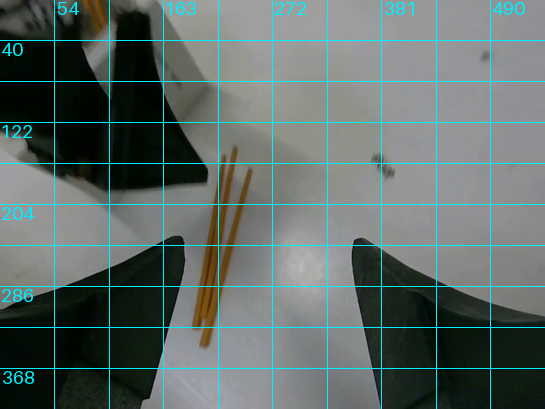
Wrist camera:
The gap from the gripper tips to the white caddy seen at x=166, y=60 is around 28.3 cm.
